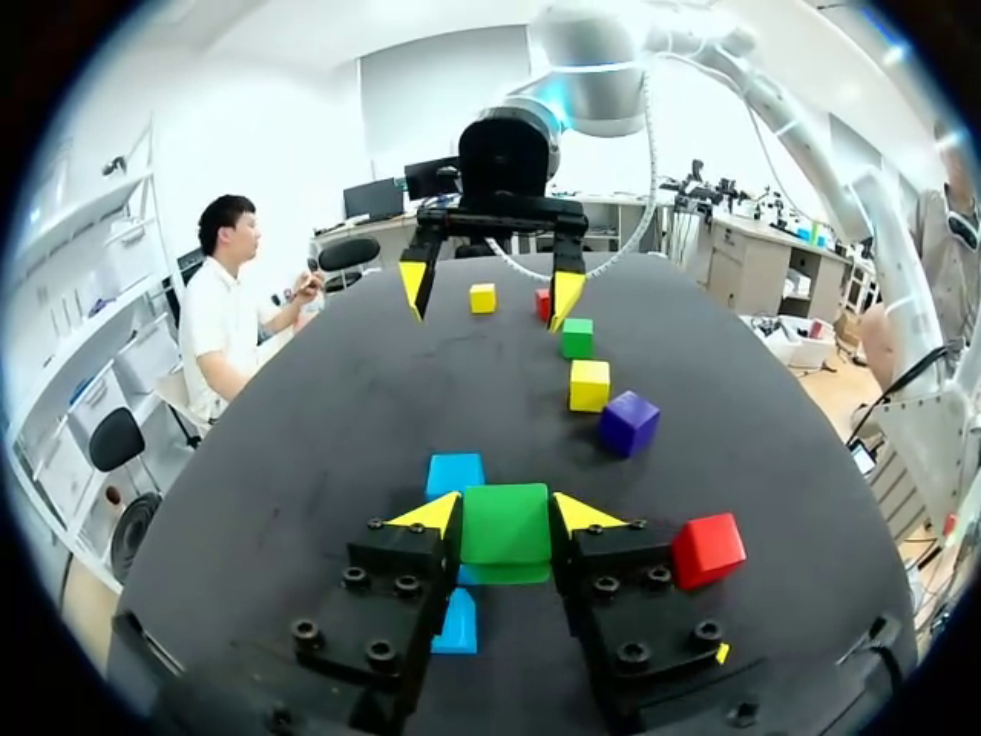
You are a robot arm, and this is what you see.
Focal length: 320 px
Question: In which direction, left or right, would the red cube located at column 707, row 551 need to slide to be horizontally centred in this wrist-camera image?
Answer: left

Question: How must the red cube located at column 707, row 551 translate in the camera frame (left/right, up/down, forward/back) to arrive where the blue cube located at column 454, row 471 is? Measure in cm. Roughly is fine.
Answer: left by 13 cm, then up by 3 cm, then forward by 6 cm

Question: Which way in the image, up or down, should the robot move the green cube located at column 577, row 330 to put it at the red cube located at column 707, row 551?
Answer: down

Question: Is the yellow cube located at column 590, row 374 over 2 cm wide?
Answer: yes

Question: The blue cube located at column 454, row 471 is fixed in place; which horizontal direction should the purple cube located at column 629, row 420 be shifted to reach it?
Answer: left

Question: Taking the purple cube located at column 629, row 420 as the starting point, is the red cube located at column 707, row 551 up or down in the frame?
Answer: down

